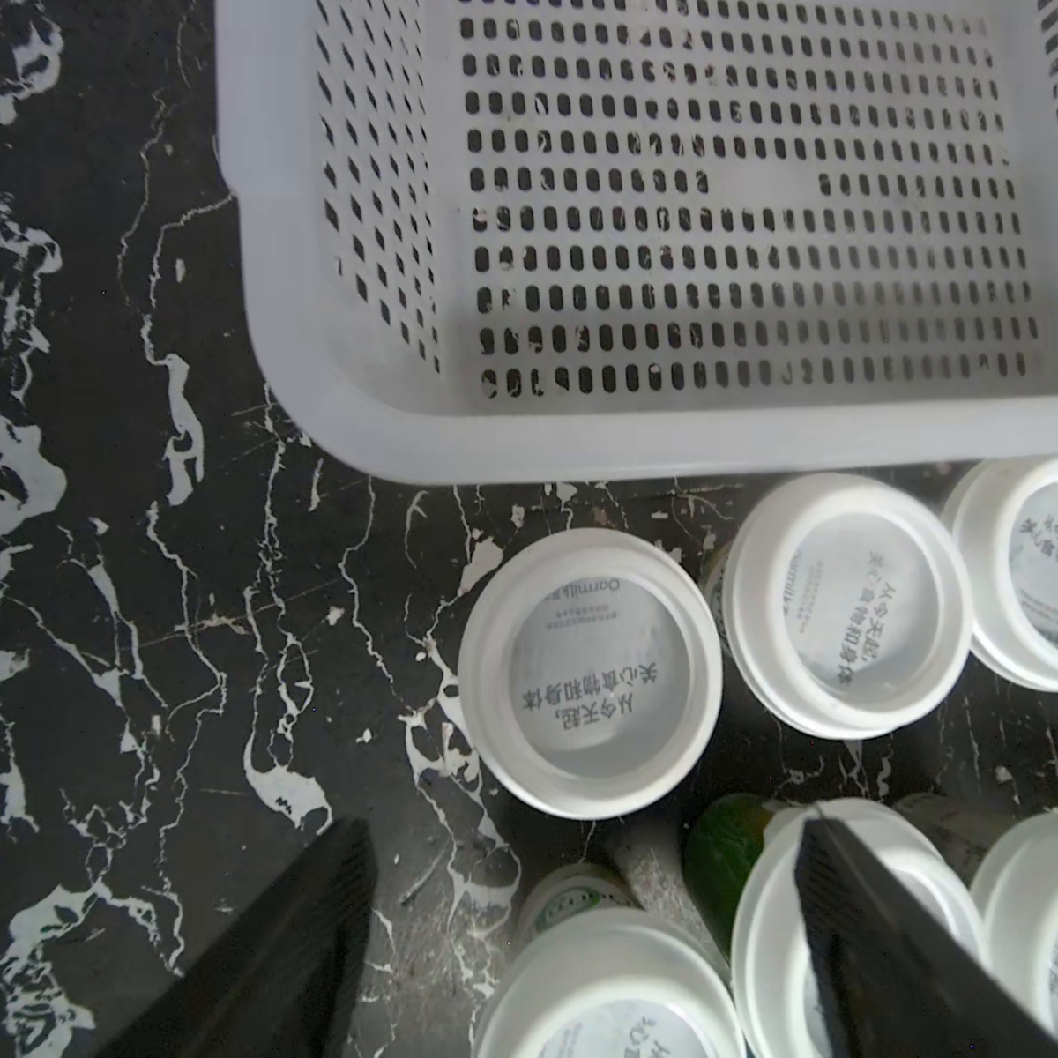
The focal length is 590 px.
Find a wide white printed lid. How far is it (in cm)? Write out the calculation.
Position in the image: (588, 666)
Edge pixels: (460, 673), (720, 673)
Apparent span = 720 - 460 = 260 px
Real span ≈ 6.9 cm
Distance from the camera = focal length · real span / apparent span = 590 · 6.9 / 260 = 15.7 cm
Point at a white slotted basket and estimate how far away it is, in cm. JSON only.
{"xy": [623, 236], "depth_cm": 24.0}
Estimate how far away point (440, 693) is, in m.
0.22
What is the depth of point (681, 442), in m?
0.13
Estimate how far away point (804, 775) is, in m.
0.24
